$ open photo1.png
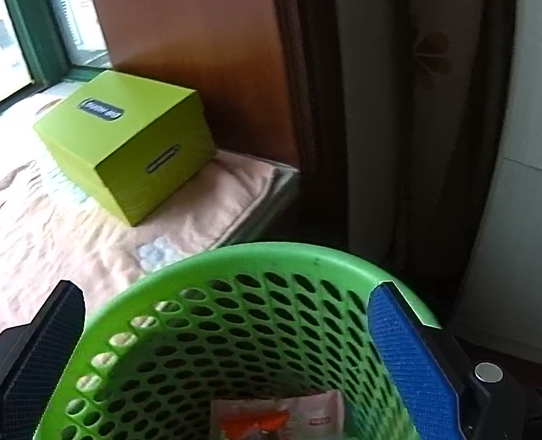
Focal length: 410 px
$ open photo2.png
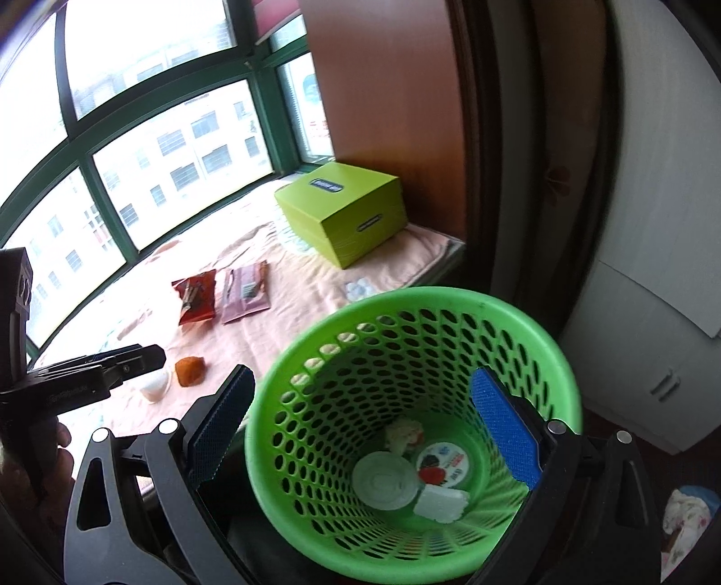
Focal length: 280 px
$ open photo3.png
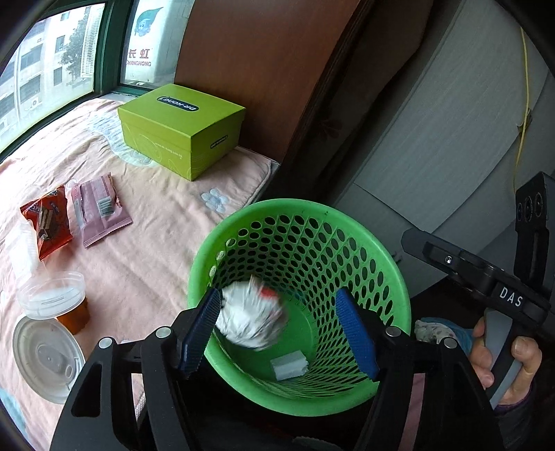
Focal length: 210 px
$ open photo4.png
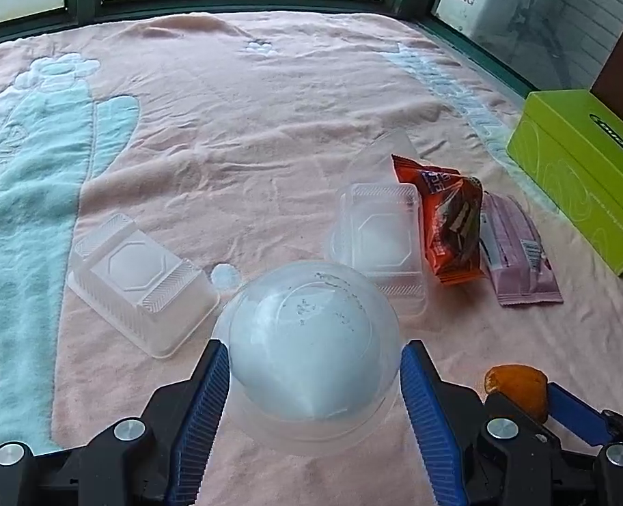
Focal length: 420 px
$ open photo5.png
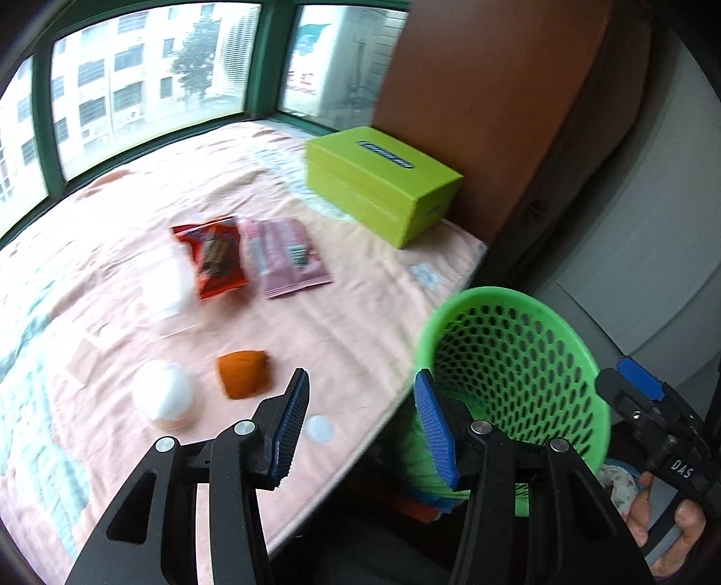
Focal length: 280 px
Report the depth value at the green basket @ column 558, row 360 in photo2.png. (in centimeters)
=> 17.6
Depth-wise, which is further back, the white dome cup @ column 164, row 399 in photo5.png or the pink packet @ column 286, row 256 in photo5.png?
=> pink packet
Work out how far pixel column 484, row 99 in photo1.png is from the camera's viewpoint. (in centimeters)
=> 59.9
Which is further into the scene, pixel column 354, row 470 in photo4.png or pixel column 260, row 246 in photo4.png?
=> pixel column 260, row 246 in photo4.png
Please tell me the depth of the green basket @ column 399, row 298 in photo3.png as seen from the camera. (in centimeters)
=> 24.2
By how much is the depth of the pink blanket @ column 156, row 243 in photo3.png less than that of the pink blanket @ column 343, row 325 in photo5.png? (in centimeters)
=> 4.7
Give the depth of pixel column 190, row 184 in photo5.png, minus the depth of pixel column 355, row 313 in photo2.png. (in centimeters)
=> 9.2
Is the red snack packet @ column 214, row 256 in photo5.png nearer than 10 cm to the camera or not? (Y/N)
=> N.
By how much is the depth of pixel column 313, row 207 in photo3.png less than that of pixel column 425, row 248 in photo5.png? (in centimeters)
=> 8.8
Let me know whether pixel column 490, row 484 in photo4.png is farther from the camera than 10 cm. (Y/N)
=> N.
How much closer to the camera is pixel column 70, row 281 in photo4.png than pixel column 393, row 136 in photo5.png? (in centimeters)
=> 19.8
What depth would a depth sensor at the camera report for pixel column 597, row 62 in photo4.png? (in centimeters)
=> 91.6
